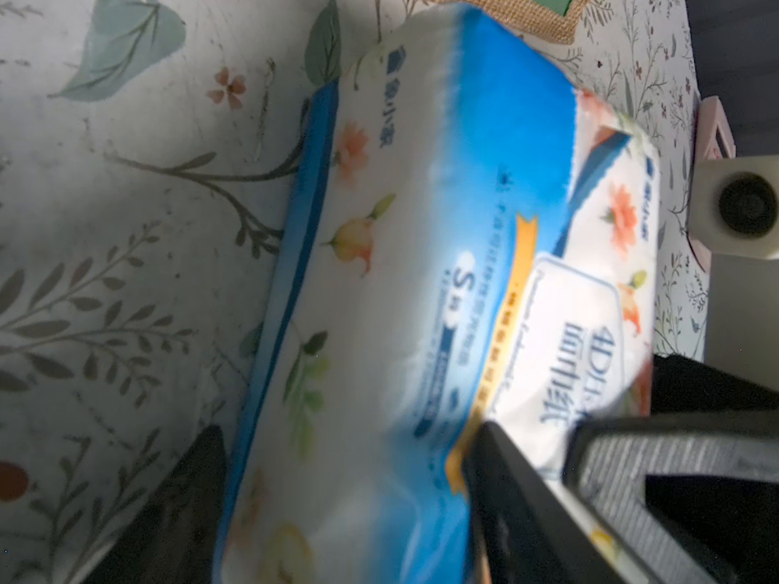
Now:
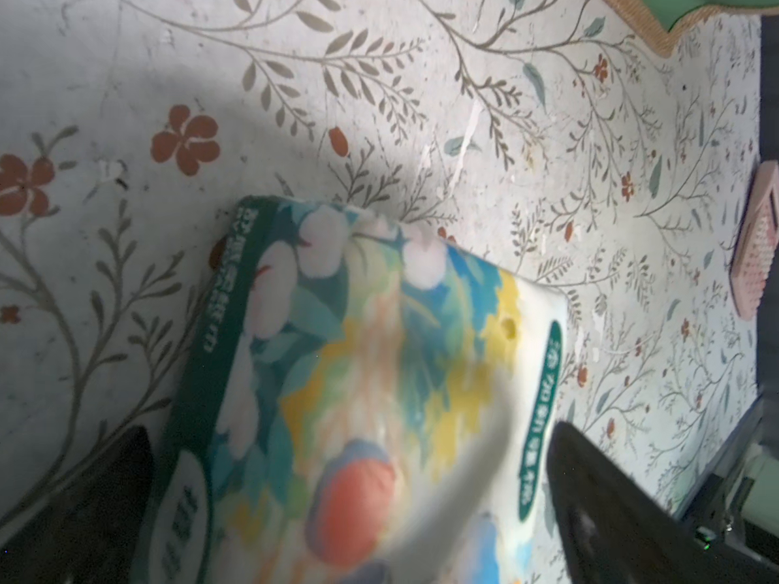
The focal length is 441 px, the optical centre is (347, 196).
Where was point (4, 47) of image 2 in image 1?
out of view
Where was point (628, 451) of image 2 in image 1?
hidden
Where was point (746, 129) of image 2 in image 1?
[679, 71]
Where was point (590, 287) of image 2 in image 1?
hidden
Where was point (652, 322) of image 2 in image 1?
hidden
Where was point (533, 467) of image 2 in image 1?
moved
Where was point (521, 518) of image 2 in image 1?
moved
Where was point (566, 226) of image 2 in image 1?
hidden
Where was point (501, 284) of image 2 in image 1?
moved
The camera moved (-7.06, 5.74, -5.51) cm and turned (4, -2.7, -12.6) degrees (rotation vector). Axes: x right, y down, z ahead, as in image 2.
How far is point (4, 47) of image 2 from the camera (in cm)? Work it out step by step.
Match in image 1: out of view, so can't triangulate
Depth ≈ 8.9 cm
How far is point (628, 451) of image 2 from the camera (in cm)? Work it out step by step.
Match in image 1: hidden, so can't triangulate
Depth ≈ 29.5 cm
